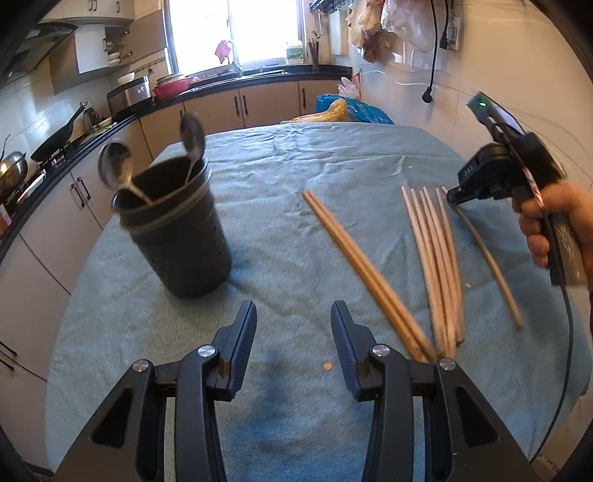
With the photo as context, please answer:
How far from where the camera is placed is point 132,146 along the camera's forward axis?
1.071 meters

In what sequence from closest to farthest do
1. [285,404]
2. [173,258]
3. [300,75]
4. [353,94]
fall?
[285,404]
[173,258]
[353,94]
[300,75]

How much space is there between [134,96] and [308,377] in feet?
5.541

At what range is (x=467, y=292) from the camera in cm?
17.3

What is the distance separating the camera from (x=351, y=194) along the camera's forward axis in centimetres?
28.4

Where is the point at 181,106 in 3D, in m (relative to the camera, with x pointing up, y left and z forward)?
(0.907, 0.724, 1.113)

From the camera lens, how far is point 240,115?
4.088ft

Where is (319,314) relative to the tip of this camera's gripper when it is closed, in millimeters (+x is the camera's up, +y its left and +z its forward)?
(-17, -20, 44)

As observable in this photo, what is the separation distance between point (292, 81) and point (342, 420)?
1507mm

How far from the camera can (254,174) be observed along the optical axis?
33.0cm

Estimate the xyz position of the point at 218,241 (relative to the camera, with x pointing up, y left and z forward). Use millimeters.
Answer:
(6, 62, 181)

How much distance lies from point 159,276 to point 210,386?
0.141 metres

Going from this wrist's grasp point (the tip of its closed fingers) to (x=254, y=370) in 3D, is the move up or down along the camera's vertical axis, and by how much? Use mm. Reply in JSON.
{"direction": "down", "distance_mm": 52}

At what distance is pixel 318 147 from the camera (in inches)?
15.47

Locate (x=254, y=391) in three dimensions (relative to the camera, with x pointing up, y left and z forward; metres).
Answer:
(-0.099, 0.027, 0.133)

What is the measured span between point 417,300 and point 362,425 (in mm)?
114

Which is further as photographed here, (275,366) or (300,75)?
(300,75)

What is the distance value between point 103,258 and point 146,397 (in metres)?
0.272

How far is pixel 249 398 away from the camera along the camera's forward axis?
0.425 feet

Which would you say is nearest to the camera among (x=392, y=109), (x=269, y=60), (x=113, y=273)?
(x=113, y=273)

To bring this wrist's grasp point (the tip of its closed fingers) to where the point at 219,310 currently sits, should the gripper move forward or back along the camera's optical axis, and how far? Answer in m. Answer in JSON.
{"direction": "forward", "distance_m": 0.049}

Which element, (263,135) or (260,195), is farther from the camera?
(263,135)

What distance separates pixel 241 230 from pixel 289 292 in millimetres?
97

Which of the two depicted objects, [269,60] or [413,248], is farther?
[269,60]

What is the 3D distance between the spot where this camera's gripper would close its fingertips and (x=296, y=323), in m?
0.046

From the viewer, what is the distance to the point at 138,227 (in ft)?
0.405

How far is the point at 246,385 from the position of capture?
0.447 ft
